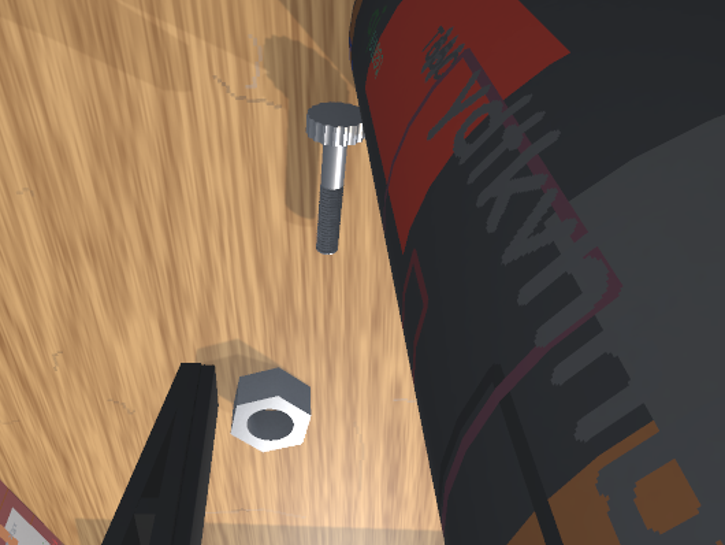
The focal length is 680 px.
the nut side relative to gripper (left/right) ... Left.
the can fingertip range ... 6.8 cm.
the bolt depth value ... 12.7 cm.
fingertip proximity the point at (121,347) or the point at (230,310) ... The point at (230,310).
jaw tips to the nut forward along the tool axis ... 5.2 cm.
